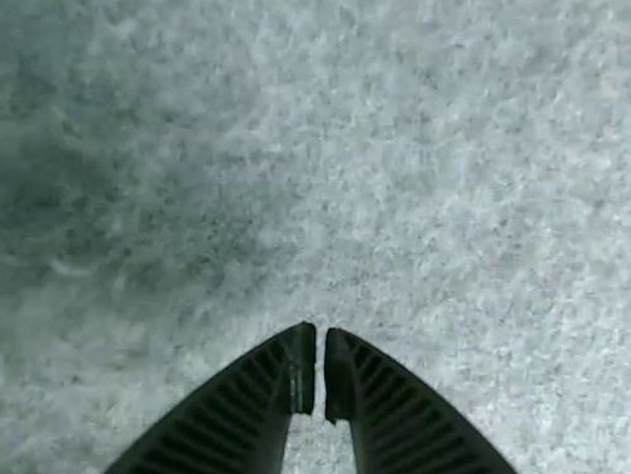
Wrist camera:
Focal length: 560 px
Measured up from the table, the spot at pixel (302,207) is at 0 mm.
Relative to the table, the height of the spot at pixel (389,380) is 50 mm.
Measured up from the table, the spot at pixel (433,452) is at 70 mm.
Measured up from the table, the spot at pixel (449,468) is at 73 mm.
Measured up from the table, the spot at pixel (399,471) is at 73 mm.
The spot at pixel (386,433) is 64 mm above the table.
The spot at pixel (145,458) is 74 mm above the table.
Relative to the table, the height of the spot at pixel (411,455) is 70 mm.
